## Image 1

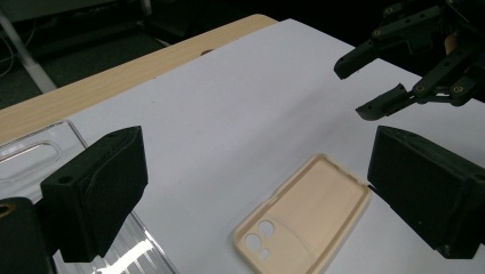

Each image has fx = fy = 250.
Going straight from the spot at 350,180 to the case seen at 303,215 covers 8.7 centimetres.
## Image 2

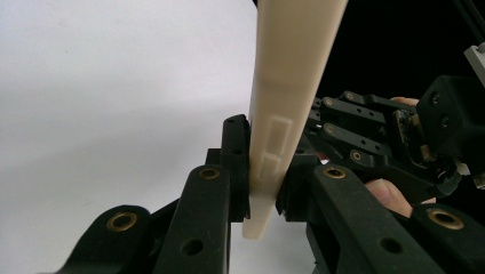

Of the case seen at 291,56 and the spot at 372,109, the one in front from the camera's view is the case seen at 291,56.
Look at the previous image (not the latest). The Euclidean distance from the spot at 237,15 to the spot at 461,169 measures 108.5 centimetres.
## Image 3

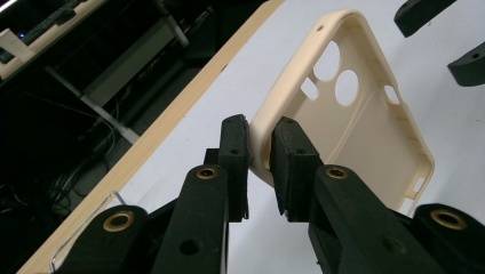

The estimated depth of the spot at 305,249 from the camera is 23.8 centimetres.
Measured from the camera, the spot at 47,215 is 134.2 centimetres away.
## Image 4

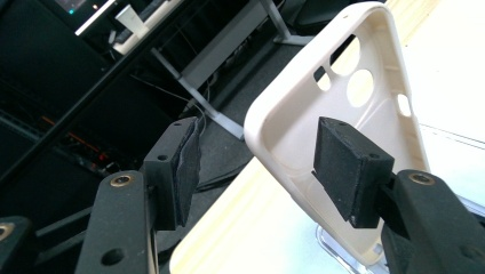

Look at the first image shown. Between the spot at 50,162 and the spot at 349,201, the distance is 35.4 centimetres.
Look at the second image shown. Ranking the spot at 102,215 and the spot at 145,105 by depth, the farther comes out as the spot at 145,105.
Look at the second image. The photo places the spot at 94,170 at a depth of 18.7 centimetres.
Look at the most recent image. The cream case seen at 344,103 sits 12.1 centimetres from the camera.
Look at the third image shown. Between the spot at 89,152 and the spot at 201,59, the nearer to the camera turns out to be the spot at 201,59.
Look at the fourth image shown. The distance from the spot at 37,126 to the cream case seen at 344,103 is 174.7 centimetres.
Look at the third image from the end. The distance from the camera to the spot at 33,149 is 16.5 centimetres.
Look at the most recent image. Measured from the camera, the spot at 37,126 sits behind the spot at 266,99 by 129.3 centimetres.
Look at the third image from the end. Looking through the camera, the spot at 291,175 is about 8.2 centimetres away.
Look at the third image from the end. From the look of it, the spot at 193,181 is 7.2 centimetres from the camera.
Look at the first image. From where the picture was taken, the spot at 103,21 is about 178.0 centimetres away.
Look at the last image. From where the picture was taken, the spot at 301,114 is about 10.2 centimetres away.
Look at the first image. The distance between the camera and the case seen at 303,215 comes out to 27.7 centimetres.
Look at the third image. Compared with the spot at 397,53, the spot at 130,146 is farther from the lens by 122.2 centimetres.
